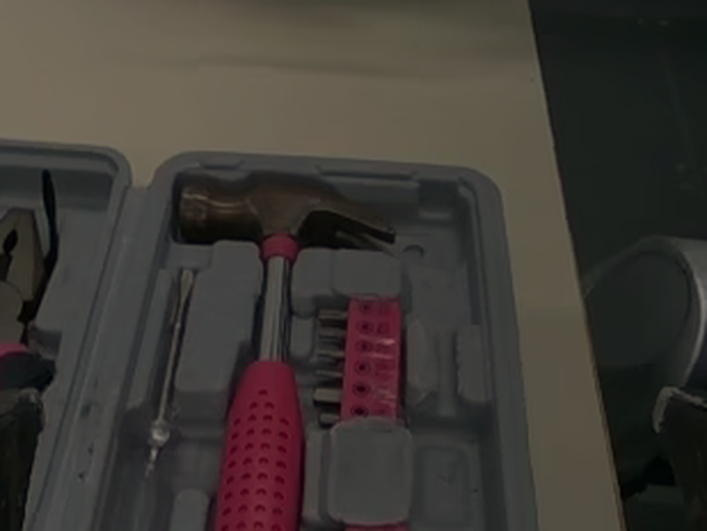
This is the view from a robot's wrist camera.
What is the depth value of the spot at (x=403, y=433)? About 253 mm.
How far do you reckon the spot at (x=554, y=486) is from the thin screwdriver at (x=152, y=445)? About 117 mm.
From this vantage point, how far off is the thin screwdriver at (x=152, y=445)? About 250 mm.
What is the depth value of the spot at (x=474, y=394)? About 270 mm.
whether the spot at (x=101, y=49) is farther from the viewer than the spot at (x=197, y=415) Yes.
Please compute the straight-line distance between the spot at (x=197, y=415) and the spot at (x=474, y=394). About 82 mm.
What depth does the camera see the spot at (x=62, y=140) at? About 353 mm.
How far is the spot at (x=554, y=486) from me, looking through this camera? About 265 mm.
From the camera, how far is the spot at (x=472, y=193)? About 324 mm.
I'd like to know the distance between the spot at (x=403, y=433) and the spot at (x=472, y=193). About 105 mm.
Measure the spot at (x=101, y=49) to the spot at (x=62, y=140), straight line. About 66 mm.
